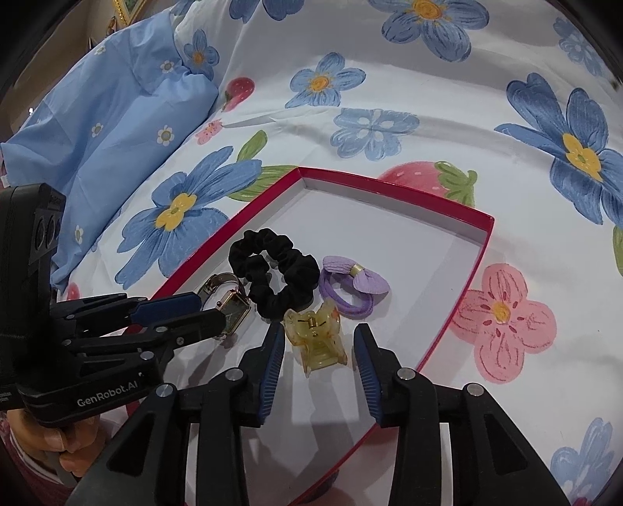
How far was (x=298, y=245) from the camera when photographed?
21.1 cm

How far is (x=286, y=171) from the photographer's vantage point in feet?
0.922

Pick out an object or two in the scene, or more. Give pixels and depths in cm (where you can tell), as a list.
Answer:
- red-rimmed white tray (483, 233)
- black scrunchie (272, 272): 19.4 cm
- purple bow hair tie (354, 284)
- light blue pillow (117, 128)
- gold watch (233, 307): 17.4 cm

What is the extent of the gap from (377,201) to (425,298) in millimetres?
103

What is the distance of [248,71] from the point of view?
0.386m

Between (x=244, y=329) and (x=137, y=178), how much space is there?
50.7 centimetres

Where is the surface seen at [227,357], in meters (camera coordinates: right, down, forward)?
(-0.067, 0.068, 0.162)

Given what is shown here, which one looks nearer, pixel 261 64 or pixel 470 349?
pixel 470 349

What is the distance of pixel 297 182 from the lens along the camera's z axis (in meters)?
0.264

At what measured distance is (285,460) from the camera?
0.105 meters

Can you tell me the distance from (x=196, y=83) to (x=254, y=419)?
0.703 metres

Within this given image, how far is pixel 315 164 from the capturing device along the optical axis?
0.280m

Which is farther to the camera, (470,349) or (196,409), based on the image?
(470,349)

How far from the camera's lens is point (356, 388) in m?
0.125

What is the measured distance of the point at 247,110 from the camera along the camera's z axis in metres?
0.402

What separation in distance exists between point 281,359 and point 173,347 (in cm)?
6.3

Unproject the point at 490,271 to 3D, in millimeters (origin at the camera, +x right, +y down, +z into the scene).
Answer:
(123, 3, 138)

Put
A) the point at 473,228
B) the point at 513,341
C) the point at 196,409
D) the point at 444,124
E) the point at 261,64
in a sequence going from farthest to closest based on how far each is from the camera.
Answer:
the point at 261,64
the point at 444,124
the point at 473,228
the point at 513,341
the point at 196,409
